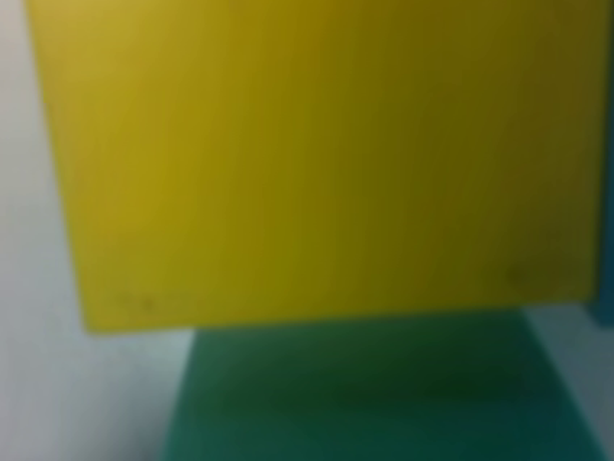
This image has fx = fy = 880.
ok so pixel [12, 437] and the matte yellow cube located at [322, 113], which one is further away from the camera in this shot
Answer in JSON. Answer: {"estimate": "pixel [12, 437]"}
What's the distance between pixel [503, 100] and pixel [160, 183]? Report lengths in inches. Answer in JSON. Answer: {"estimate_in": 1}
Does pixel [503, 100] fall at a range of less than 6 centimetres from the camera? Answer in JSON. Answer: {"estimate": false}
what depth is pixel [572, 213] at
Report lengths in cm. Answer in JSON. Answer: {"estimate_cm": 8}
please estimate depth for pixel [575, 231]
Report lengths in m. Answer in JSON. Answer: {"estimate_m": 0.08}
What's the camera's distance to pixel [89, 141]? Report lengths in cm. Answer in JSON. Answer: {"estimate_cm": 7}
